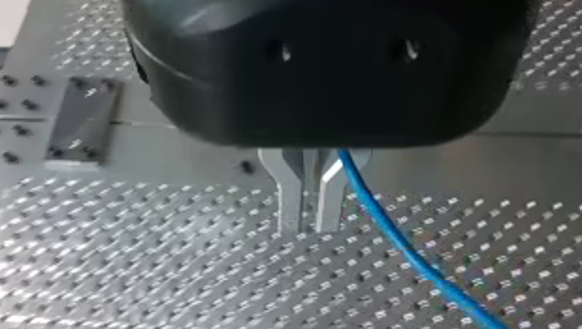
- Report the depth value at the surface at (68,324). Measure in m. A rough figure will do. Just the number.
= 0.42
- What depth would a depth sensor at the camera report for the surface at (556,170)? Measure in m. A rough figure will do. Just the number.
= 0.48
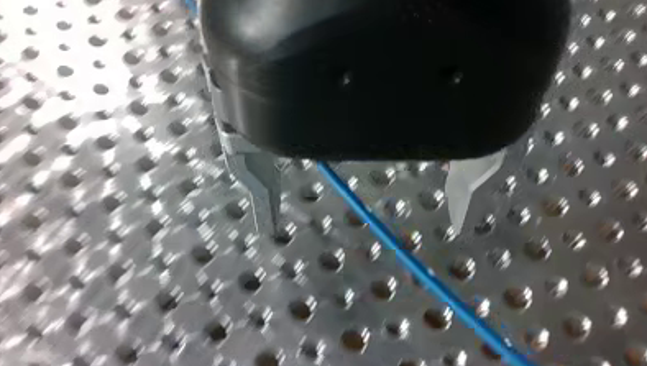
- Report the depth value at the surface at (255,186). Measure in m. A rough figure will do. Just the number.
= 0.14
- What depth would a depth sensor at the camera report for the surface at (32,353)? Measure in m. A rough figure will do. Just the number.
= 0.16
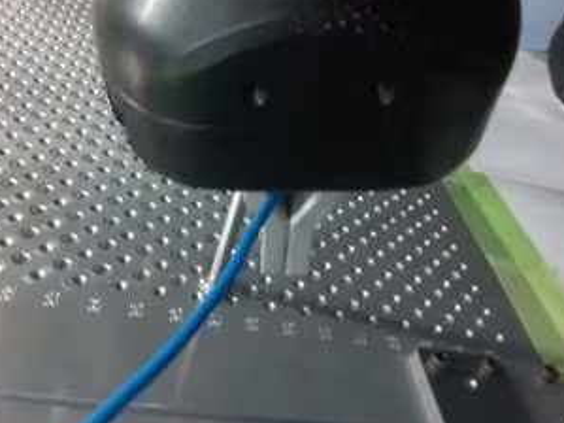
- Report the depth value at the surface at (87,280). Measure in m. A rough figure will do. Just the number.
= 0.28
- What depth would a depth sensor at the camera report for the surface at (42,129)? Measure in m. A rough figure will do. Just the number.
= 0.37
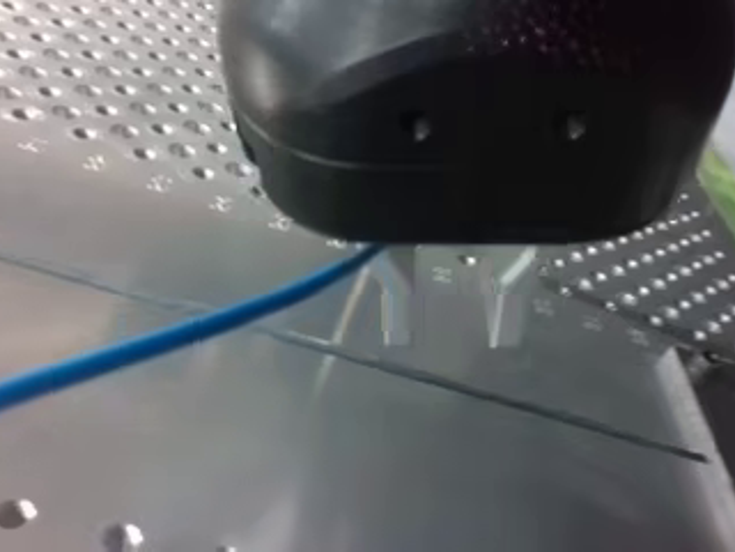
- Report the depth value at the surface at (221,173). Measure in m. A rough figure will do. Just the number.
= 0.25
- What depth would a depth sensor at the camera report for the surface at (214,302)? Measure in m. A rough figure will do. Just the number.
= 0.20
